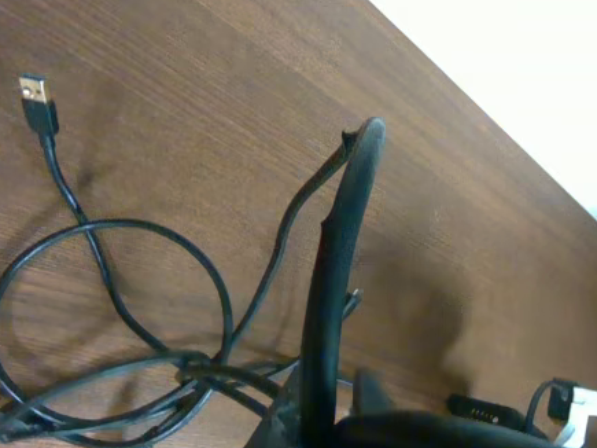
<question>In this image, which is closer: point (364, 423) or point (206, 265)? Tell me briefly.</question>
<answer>Point (364, 423).</answer>
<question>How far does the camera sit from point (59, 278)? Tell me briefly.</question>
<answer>11.7 inches.</answer>
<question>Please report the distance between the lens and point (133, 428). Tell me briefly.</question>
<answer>12.1 inches.</answer>
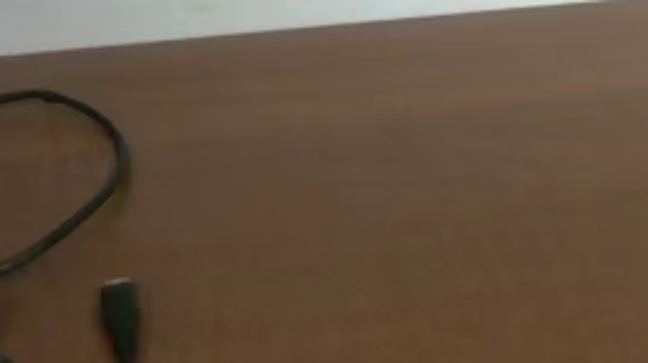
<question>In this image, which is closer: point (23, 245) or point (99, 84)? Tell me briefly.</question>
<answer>Point (23, 245).</answer>
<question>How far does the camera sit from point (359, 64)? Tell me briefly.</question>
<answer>22.2 inches.</answer>
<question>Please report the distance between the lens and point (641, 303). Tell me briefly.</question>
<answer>13.6 inches.</answer>
